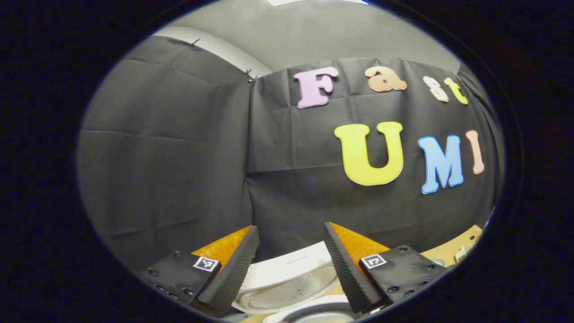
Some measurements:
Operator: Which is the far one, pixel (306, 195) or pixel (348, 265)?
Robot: Pixel (306, 195)
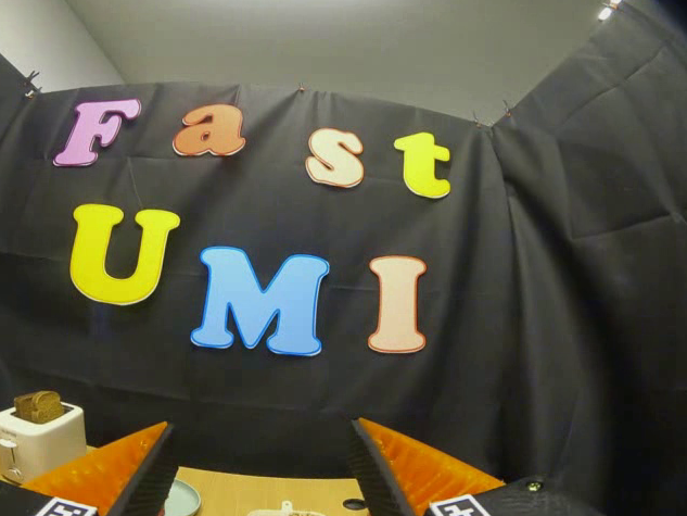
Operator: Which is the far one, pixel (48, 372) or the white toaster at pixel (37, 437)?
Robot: Pixel (48, 372)
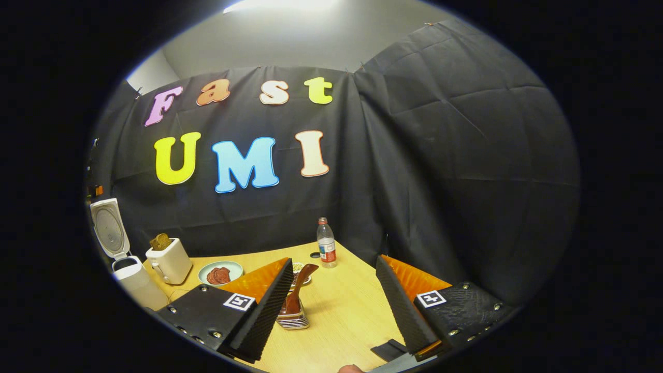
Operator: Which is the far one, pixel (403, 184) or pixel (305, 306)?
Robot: Pixel (403, 184)
